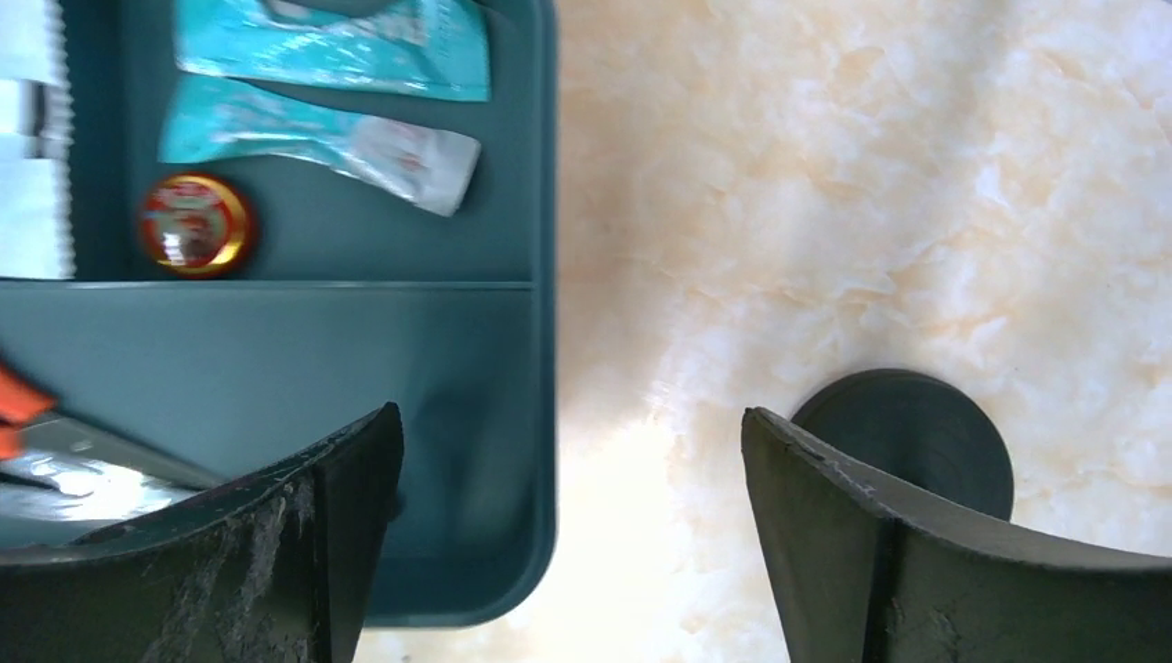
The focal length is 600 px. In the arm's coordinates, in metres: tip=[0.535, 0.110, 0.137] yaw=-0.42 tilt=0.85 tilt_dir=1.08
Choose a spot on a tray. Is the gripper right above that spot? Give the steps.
Tray: at (384, 341)
Going straight down, the gripper lands at: (555, 377)
Error right in the picture ≈ -0.048 m
Error up in the picture ≈ 0.018 m
Picture right, in the arm's axes = (cos(yaw), sin(yaw)) = (cos(-0.42), sin(-0.42)) = (0.913, -0.408)
Picture up, in the arm's axes = (-sin(yaw), cos(yaw)) = (0.408, 0.913)
Move = error right × picture right + error up × picture up = -0.048 × (0.913, -0.408) + 0.018 × (0.408, 0.913) = (-0.036, 0.036) m
New position = tip + move = (0.535, 0.110) + (-0.036, 0.036) = (0.499, 0.146) m
Distance to move = √((-0.036)² + 0.036²) = 0.051 m
Lined up (within 0.02 m)? 0.051 ≥ 0.02, so no
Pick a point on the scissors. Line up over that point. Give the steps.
Scissors: at (79, 475)
Going straight down, the gripper lands at: (555, 377)
Error right in the picture ≈ -0.134 m
Error up in the picture ≈ -0.019 m
Picture right, in the arm's axes = (cos(yaw), sin(yaw)) = (cos(-0.42), sin(-0.42)) = (0.913, -0.408)
Picture up, in the arm's axes = (-sin(yaw), cos(yaw)) = (0.408, 0.913)
Move = error right × picture right + error up × picture up = -0.134 × (0.913, -0.408) + (-0.019) × (0.408, 0.913) = (-0.130, 0.037) m
New position = tip + move = (0.535, 0.110) + (-0.130, 0.037) = (0.405, 0.147) m
Distance to move = √((-0.130)² + 0.037²) = 0.135 m
Lined up before moving (within 0.02 m)? 0.135 ≥ 0.02, so no
